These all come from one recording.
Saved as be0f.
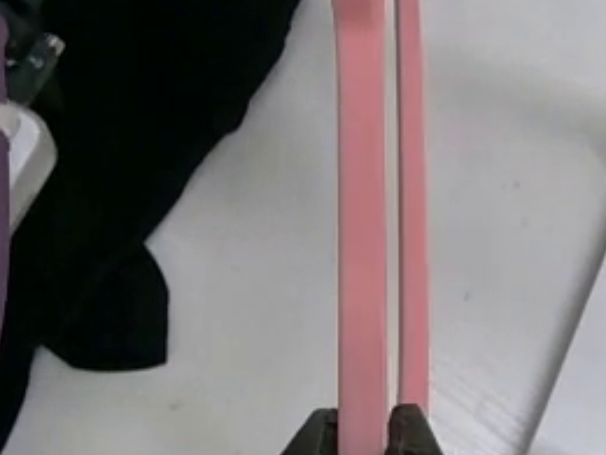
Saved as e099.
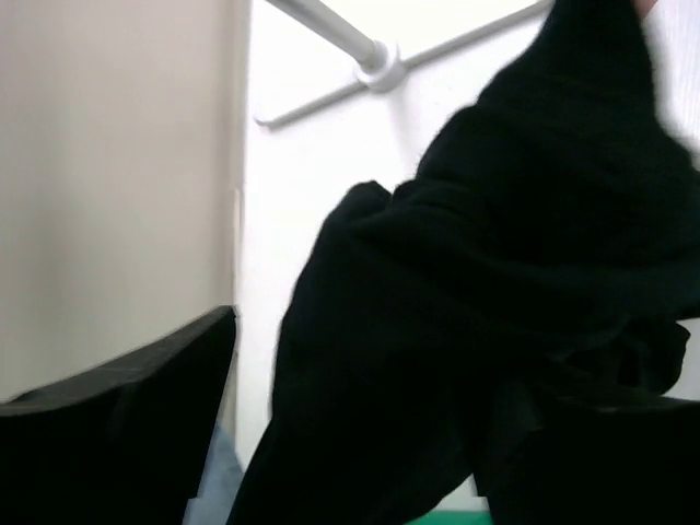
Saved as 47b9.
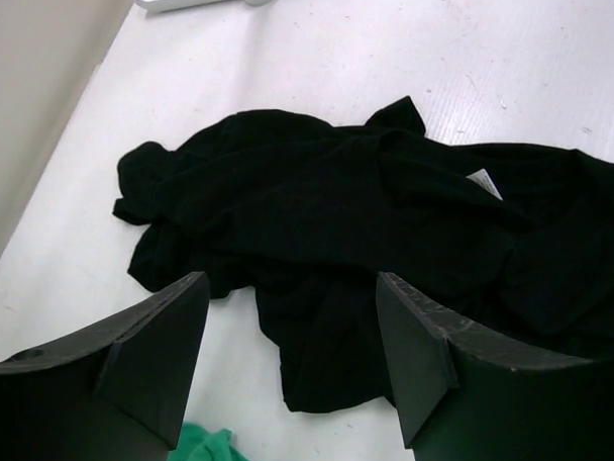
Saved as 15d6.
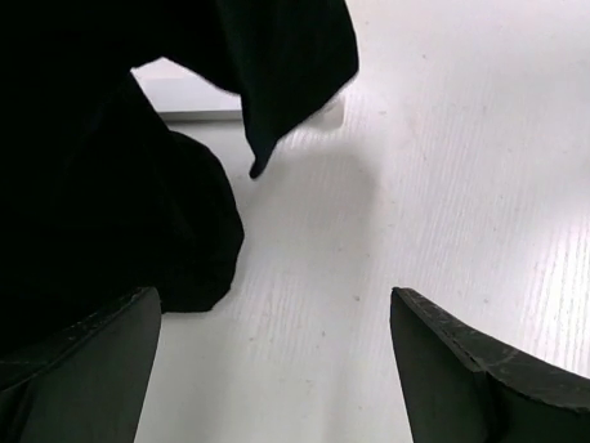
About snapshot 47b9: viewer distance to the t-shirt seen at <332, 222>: 277 mm
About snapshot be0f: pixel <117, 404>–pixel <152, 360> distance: 23 mm
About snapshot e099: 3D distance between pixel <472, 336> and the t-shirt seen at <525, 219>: 31 mm
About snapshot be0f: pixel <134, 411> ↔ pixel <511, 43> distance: 245 mm
